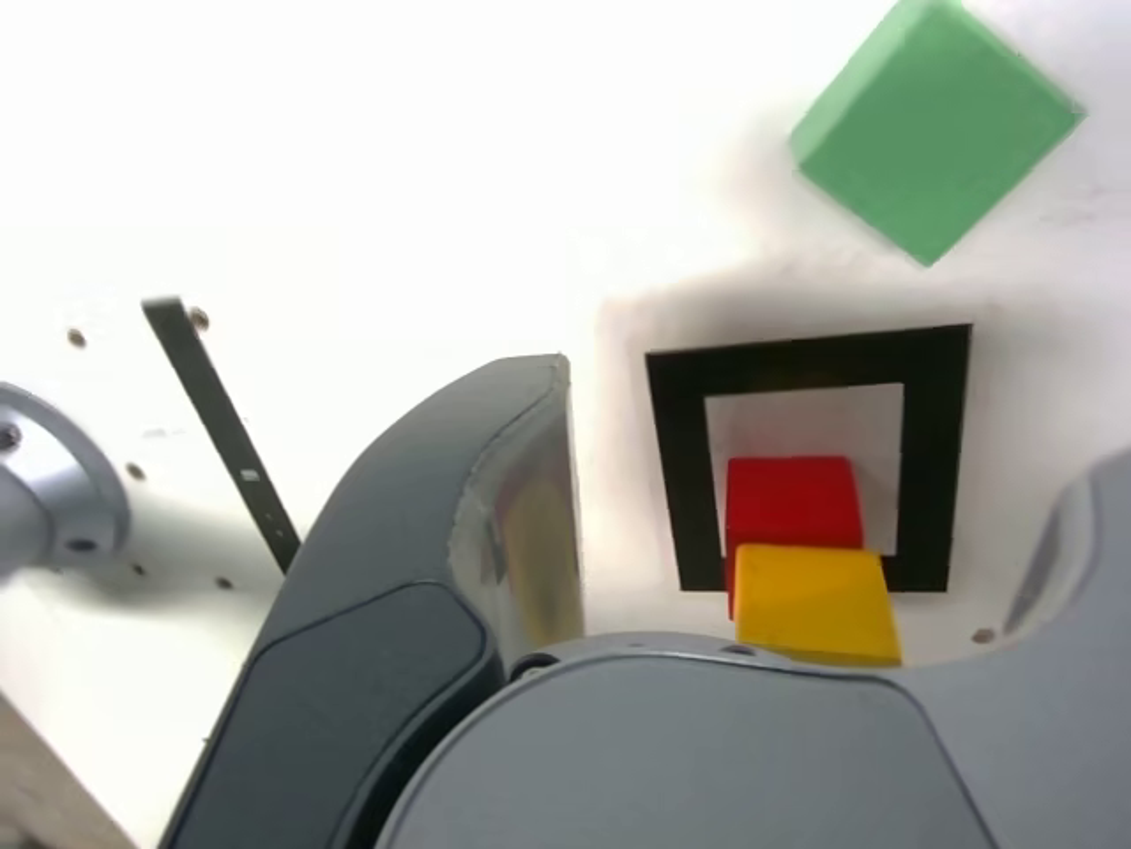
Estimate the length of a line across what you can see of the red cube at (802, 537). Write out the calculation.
True span: about 4.0 cm
Opposite edges: (725, 537), (863, 537)
Span in the image = 863 - 725 = 138 px
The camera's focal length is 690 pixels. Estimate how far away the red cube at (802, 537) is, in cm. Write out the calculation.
Distance = focal length * true span / span in the image = 690 * 4.0 / 138 = 20.0 cm
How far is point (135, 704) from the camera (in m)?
0.433
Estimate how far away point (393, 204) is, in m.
0.221
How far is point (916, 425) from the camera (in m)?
0.221
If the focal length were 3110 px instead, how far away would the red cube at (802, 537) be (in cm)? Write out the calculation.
Distance = focal length * true span / span in the image = 3110 * 4.0 / 138 = 90.1 cm
